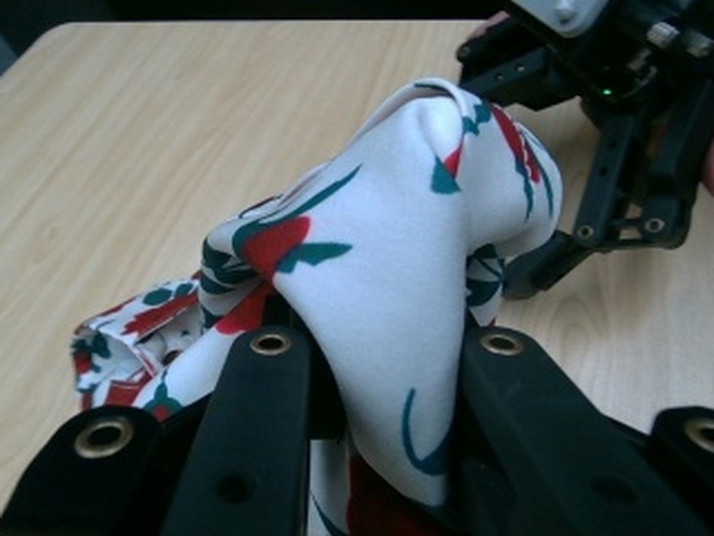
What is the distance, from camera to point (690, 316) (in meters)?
0.212

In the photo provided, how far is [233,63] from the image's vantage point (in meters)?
0.369

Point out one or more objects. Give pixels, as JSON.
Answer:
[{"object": "cloth", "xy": [391, 235]}]

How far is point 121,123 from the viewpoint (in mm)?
348

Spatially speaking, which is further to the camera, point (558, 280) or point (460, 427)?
point (558, 280)

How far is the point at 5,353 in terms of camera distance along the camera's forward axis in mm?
247

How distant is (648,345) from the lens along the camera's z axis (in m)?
0.208

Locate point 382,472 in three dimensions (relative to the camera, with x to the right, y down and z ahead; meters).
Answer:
(0.004, 0.033, 0.079)

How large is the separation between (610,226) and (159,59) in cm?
36.5

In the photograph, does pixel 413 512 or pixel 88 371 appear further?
pixel 88 371

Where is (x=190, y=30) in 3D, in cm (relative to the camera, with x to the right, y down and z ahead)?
(-14.5, -20.7, 41.0)

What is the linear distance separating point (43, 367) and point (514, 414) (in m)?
0.257

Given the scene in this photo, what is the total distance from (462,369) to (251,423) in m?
0.035

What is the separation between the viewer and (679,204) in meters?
0.169

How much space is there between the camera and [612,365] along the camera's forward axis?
0.205 meters

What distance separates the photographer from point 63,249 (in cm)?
28.5

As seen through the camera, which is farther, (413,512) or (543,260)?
(543,260)
